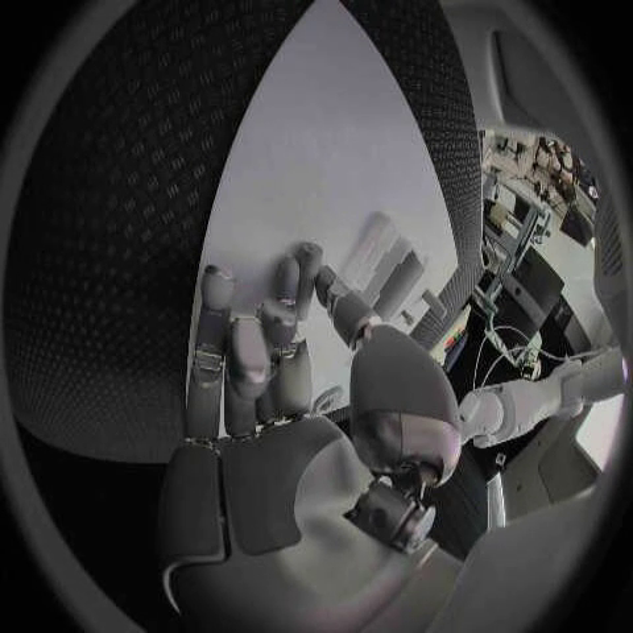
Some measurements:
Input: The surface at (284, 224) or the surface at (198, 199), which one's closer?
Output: the surface at (198, 199)
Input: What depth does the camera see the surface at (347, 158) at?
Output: 3.7 inches
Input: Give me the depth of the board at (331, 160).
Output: 3.6 inches
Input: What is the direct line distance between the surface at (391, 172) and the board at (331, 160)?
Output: 2.1 inches
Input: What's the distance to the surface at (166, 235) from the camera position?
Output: 3.0 inches
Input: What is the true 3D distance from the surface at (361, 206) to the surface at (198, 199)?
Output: 4.2 inches
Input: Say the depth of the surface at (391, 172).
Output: 4.3 inches
